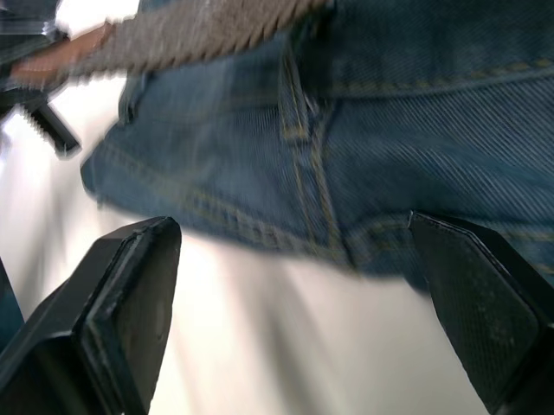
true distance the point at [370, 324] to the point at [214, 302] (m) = 0.082
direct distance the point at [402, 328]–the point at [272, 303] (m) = 0.057
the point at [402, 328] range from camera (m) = 0.103
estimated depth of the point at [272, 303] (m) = 0.143
